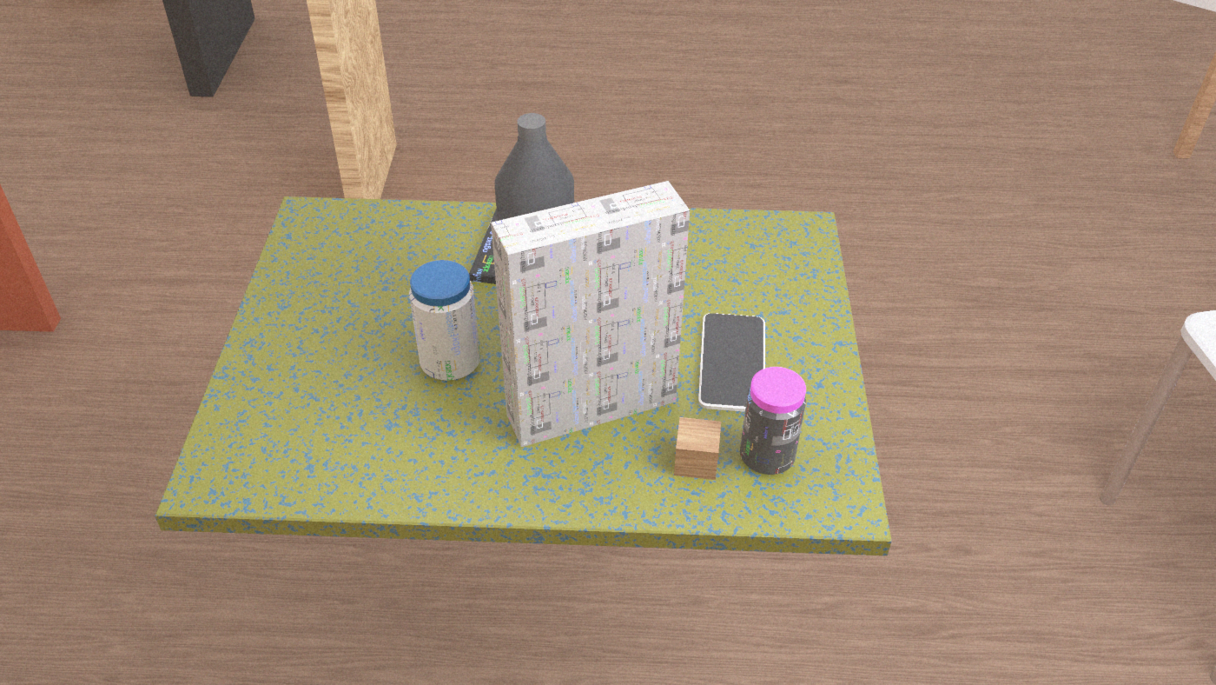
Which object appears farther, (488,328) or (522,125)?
(488,328)

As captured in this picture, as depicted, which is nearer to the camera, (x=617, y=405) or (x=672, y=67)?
(x=617, y=405)

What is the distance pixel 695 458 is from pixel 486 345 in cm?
32.2

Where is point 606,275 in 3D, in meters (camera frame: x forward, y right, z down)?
(1.142, -0.001, -0.068)

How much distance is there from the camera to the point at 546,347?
1178 mm

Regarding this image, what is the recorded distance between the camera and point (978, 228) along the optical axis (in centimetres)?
273.6

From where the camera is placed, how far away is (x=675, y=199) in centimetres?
113.7

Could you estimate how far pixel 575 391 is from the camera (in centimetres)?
124.2

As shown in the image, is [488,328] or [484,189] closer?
[488,328]

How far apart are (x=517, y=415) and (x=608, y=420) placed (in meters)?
0.115

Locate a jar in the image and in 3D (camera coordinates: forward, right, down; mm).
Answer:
(445,320), at (1270, -184, -25)

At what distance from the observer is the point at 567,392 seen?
1.238 m

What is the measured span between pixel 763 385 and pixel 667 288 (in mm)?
144

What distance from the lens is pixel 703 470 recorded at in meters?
1.231

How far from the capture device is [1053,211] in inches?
109.67

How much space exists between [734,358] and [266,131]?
2.051m

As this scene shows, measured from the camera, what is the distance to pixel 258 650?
1.898 metres

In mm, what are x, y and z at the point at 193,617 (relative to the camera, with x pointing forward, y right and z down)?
(1943, -717, 475)
